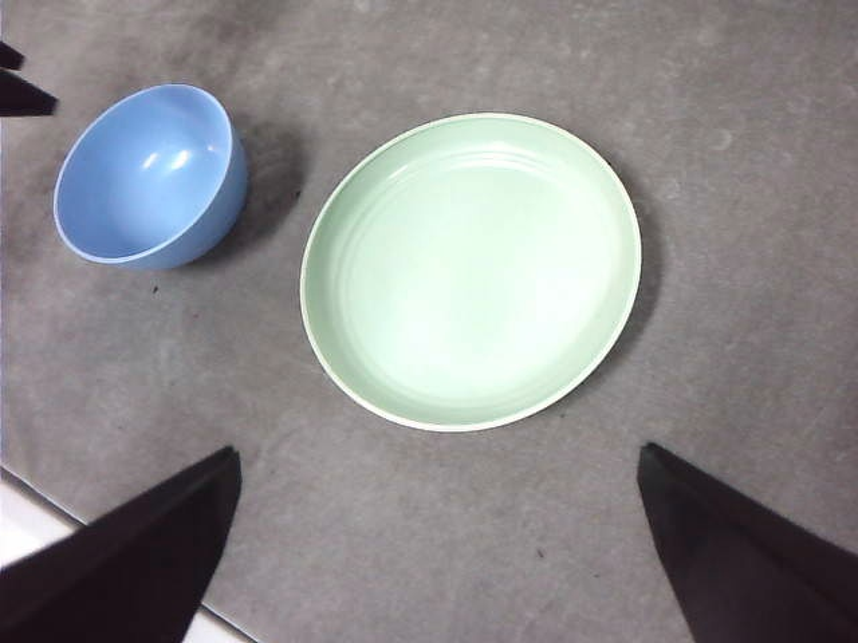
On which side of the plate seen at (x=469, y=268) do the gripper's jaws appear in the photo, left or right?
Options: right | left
left
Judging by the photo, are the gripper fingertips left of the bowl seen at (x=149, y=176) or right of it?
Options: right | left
right
